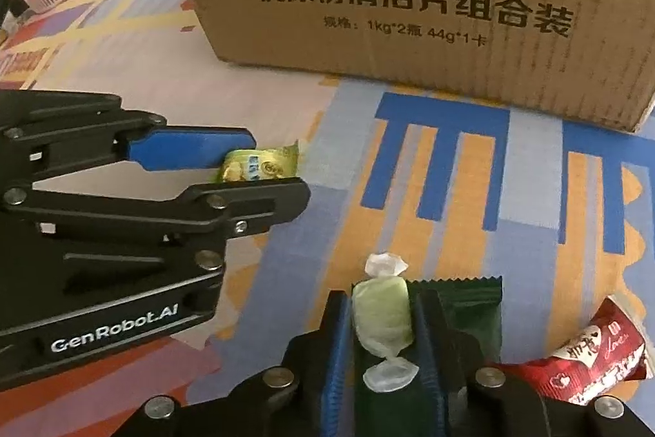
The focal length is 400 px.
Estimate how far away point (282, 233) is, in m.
0.156
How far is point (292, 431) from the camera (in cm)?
6.6
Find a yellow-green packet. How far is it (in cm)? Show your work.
Position in the image: (242, 165)
Endpoints: (222, 165), (298, 159)
Size in pixels = sqrt((298 - 222)^2 + (165 - 159)^2) = 76 px
True size ≈ 3.2 cm
Depth = focal length * true size / size in pixels = 400 * 3.2 / 76 = 16.8 cm
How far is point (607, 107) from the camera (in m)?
0.148
